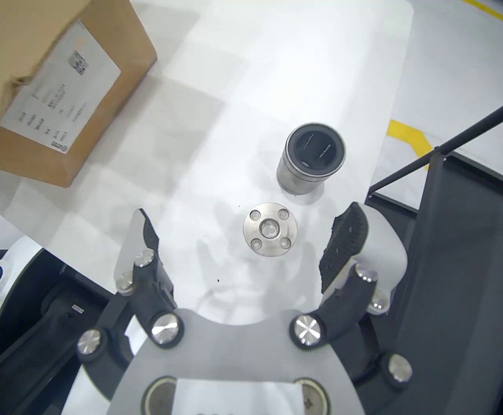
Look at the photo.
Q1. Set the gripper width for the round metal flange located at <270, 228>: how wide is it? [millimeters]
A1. The round metal flange located at <270, 228>: about 60 millimeters.

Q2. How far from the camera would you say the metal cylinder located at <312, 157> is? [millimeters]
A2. Close to 185 millimeters.

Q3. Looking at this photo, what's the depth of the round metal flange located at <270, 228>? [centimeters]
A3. I'd say 21.2 centimeters.

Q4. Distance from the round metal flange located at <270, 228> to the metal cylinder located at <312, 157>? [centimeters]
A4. Roughly 8.9 centimeters.

